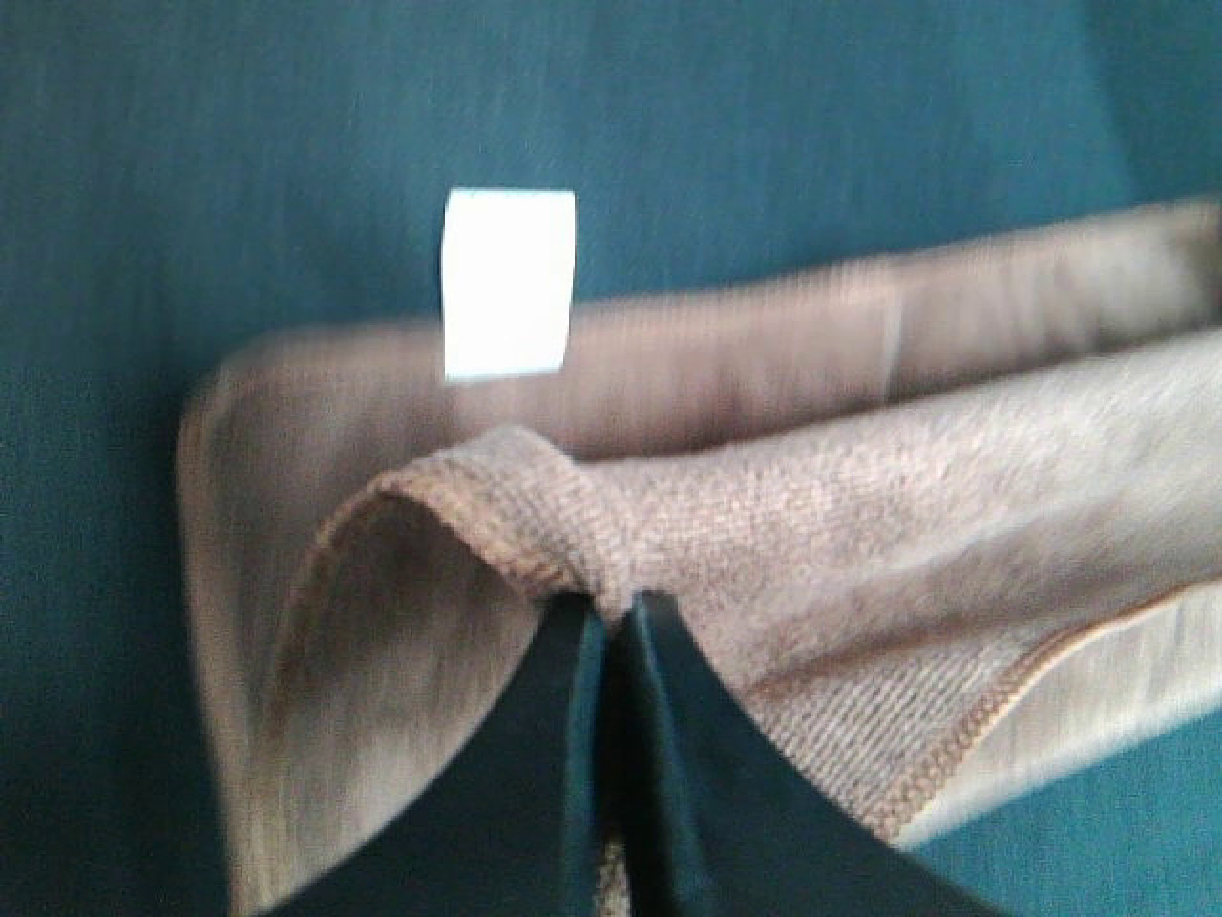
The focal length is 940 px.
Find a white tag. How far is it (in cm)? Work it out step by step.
Pixel: (508, 283)
Edge pixels: (504, 376), (509, 189)
Size in the image = √((509 − 504)² + (376 − 189)²) = 187 px
Real size ≈ 4.3 cm
Distance = focal length × real size / size in the image = 940 × 4.3 / 187 = 21.6 cm
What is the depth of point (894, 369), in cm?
24.6
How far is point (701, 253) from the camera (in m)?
0.232
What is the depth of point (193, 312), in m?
0.181
